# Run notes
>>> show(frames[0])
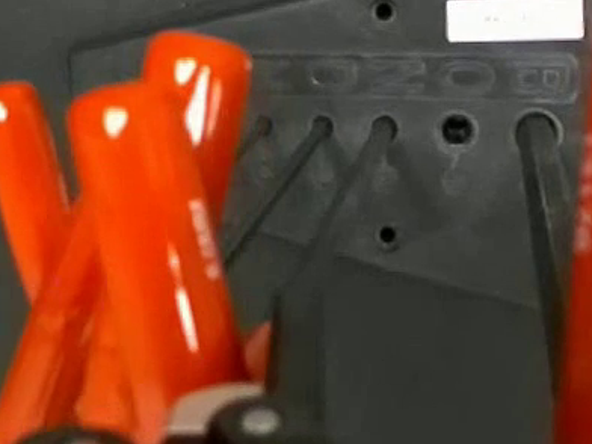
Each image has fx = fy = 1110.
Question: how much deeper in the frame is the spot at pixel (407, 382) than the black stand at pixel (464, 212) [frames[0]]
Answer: Roughly 56 mm.

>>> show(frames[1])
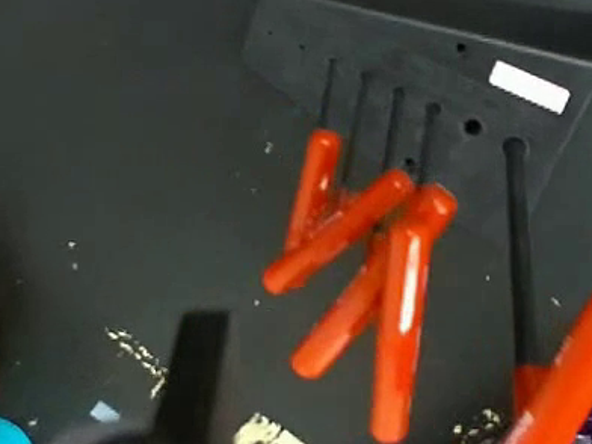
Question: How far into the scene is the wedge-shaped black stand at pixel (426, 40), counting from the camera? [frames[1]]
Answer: Roughly 614 mm.

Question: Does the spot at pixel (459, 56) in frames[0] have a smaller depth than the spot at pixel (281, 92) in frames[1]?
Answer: Yep.

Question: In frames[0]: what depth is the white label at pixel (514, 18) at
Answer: Roughly 344 mm.

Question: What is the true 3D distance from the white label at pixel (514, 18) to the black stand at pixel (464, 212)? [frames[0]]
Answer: Roughly 65 mm.

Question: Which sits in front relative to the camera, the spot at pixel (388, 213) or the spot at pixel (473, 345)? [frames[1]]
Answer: The spot at pixel (388, 213).

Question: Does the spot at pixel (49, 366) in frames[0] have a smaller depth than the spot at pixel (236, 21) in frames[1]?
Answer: Yep.

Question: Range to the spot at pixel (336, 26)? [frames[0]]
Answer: Roughly 362 mm.

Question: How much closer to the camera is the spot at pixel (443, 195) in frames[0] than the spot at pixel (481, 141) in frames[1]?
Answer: 259 mm.

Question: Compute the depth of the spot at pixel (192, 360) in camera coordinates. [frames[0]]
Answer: Roughly 150 mm.

